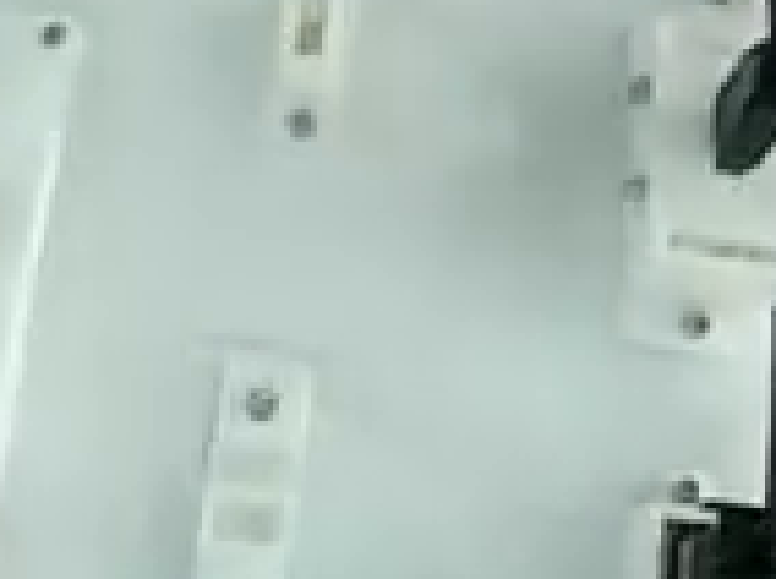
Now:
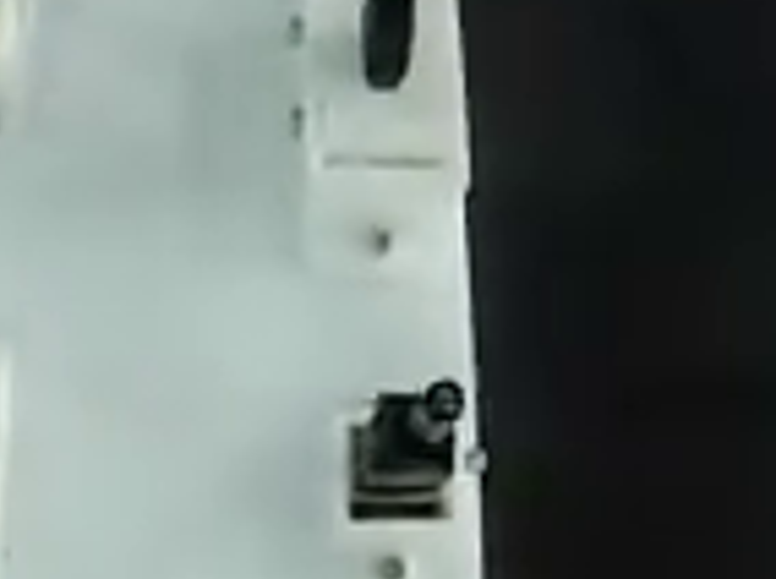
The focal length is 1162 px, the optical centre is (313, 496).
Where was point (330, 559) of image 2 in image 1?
out of view
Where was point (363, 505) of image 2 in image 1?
out of view
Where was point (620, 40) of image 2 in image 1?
out of view
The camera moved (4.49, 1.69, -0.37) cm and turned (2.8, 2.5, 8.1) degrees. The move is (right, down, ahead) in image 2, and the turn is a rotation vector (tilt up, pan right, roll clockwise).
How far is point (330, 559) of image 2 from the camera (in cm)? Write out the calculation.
Match in image 1: out of view, so can't triangulate
Depth ≈ 20.7 cm
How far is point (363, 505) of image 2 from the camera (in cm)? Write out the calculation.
Match in image 1: out of view, so can't triangulate
Depth ≈ 19.1 cm
